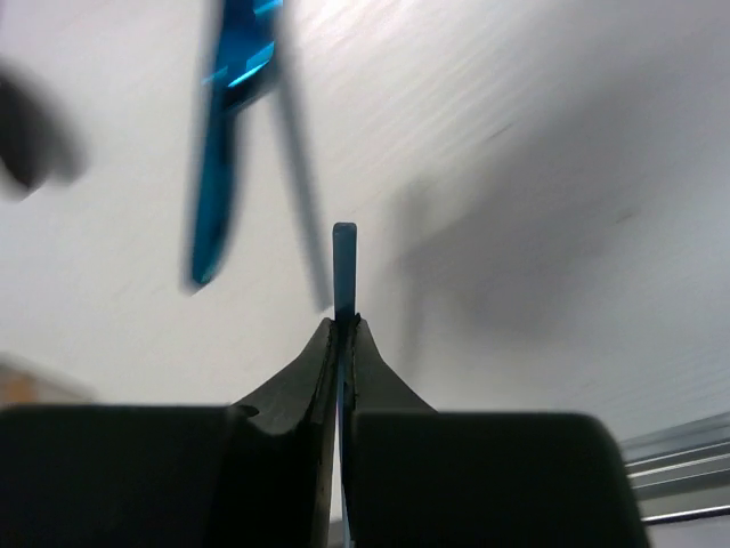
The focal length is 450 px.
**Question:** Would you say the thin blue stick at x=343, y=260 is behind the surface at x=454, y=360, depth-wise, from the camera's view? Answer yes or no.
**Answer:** no

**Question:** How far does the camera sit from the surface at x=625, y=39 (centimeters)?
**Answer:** approx. 12.7 centimetres

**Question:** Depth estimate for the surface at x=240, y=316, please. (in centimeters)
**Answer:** approx. 23.2 centimetres

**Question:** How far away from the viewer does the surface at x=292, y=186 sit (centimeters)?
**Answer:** approx. 18.2 centimetres

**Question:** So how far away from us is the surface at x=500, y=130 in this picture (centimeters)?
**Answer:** approx. 15.0 centimetres

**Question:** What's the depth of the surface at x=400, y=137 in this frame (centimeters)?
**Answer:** approx. 16.0 centimetres

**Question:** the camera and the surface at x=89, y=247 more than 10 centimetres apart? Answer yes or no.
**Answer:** yes

